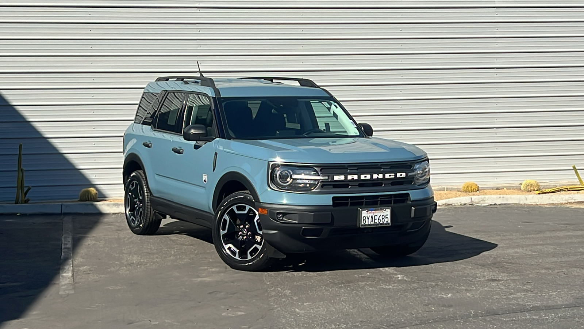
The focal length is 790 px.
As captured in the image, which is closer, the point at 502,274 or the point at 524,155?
the point at 502,274

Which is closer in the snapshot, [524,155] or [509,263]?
[509,263]

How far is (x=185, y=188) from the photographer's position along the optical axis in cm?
884

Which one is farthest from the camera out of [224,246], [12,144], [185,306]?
[12,144]

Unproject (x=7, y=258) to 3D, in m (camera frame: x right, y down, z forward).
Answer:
(-3.10, 1.02, 8.56)

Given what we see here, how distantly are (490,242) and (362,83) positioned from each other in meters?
5.34

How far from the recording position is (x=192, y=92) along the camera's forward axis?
363 inches

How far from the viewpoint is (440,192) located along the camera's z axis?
14117 millimetres

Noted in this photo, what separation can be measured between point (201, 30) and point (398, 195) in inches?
270

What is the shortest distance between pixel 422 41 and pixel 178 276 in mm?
8175

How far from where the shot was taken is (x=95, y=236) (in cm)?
1009

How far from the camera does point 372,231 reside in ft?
24.5

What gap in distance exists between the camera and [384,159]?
7617 millimetres

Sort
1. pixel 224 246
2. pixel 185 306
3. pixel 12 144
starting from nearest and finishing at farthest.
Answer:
pixel 185 306 < pixel 224 246 < pixel 12 144

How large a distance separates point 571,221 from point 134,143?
20.3 ft

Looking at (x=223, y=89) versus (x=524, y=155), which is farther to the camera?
(x=524, y=155)

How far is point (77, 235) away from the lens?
1012 centimetres

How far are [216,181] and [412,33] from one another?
721 centimetres

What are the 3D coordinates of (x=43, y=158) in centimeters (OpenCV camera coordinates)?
(-416, -10, 1321)

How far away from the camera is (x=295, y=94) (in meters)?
9.13

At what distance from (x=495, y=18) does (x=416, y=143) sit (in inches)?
107

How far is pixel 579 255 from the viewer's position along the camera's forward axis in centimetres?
857

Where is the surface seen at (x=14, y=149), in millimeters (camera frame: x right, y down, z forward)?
(-4620, -246, 13078)
